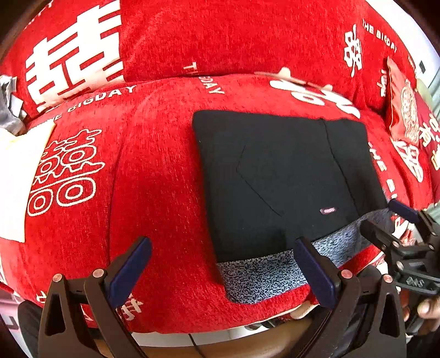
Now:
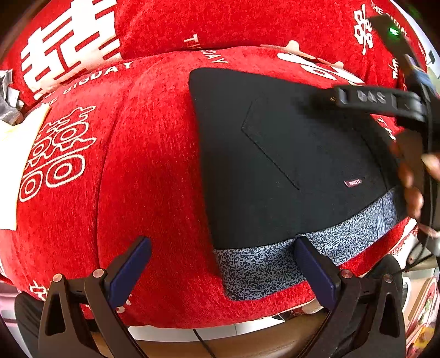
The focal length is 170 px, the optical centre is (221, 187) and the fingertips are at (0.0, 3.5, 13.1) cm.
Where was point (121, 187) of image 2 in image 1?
[132, 211]
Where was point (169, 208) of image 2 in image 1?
[176, 232]
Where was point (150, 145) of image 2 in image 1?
[158, 176]
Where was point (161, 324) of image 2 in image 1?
[165, 329]
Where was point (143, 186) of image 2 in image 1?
[154, 213]
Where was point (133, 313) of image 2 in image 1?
[141, 320]
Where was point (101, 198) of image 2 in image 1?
[113, 220]
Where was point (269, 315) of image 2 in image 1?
[260, 319]
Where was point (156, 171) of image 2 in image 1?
[165, 201]
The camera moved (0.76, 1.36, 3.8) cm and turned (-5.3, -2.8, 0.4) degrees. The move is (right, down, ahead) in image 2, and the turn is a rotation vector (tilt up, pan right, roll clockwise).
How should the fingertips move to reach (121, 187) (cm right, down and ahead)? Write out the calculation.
Same point in image 1: (132, 211)
Lens distortion: too large to triangulate
Estimated depth: about 16.5 cm
Right of the camera: about -11.0 cm
Down from the camera: about -0.1 cm
From the fingertips = (right, down, depth) - fingertips = (-11.0, -0.1, 16.5) - (0.0, 3.5, 13.1) = (-11.0, -3.6, 3.4) cm
Between the fingers? no
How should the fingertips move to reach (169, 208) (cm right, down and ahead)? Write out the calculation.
Same point in image 1: (176, 232)
Lens distortion: small
Corrected for the turn = (176, 232) rotated by (5.3, 2.8, -0.4) degrees = (186, 215)
Disparity in x = 186 - 169 = 17 px
Pixels from centre = 186 - 221 = -35 px
Depth = (focal length * move right - pixels from centre * move ahead) / disparity = (170 * 0.76 - (-35) * 3.8) / 17 = (129.2 - (-133)) / 17 = 262.2 / 17 = 15.4 cm
Right of the camera: about -4.9 cm
Down from the camera: about 2.0 cm
From the fingertips = (right, down, depth) - fingertips = (-4.9, 2.0, 15.4) - (0.0, 3.5, 13.1) = (-4.9, -1.5, 2.3) cm
Between the fingers? no
